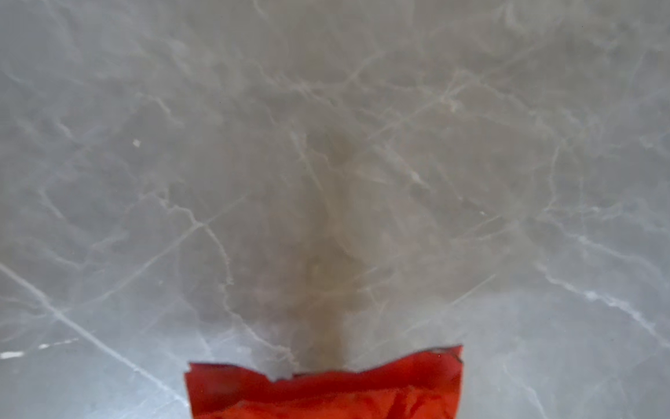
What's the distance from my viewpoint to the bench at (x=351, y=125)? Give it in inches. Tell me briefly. The bench at (x=351, y=125) is at a depth of 4.8 in.
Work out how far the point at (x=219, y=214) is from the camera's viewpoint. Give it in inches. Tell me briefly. From the viewpoint of this photo, the point at (x=219, y=214) is 4.6 in away.
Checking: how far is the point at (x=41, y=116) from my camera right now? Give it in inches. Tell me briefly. The z-distance from the camera to the point at (x=41, y=116) is 4.2 in.
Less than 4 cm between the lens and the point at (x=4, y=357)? nope
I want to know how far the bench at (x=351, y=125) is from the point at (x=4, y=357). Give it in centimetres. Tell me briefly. The real-world distance between the bench at (x=351, y=125) and the point at (x=4, y=357) is approximately 12.4 cm.
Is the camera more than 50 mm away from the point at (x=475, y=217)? yep
